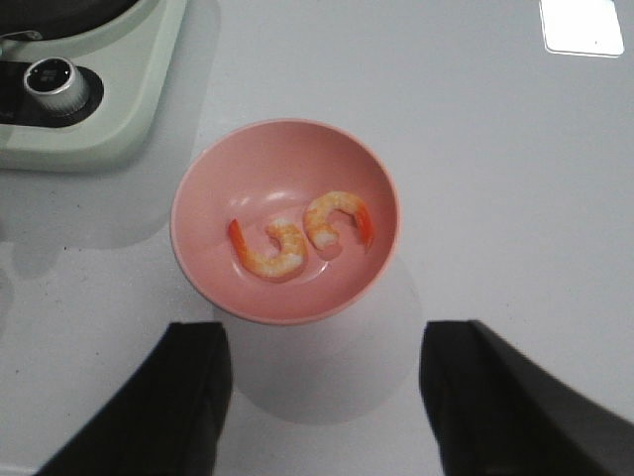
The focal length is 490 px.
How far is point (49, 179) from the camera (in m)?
0.361
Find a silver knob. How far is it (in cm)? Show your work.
Location: (53, 81)
Endpoints: (39, 103), (76, 66)
Size in pixels = sqrt((76 - 39)^2 + (103 - 66)^2) = 52 px
True size: about 3.2 cm
Distance from the camera = focal length * true size / size in pixels = 490 * 3.2 / 52 = 30.2 cm
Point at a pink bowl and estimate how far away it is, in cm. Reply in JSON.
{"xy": [267, 169], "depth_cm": 33.0}
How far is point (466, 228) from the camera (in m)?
0.343
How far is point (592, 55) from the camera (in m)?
0.414
